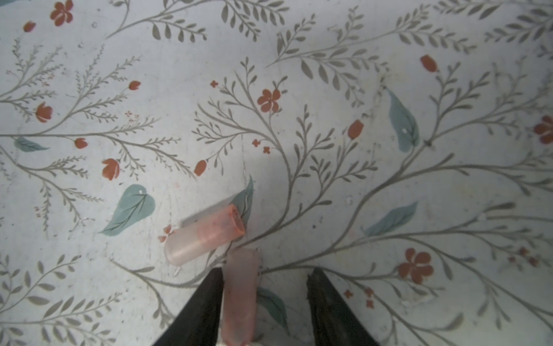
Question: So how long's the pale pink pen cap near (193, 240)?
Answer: 4.3 cm

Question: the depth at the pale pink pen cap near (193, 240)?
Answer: 9.6 cm

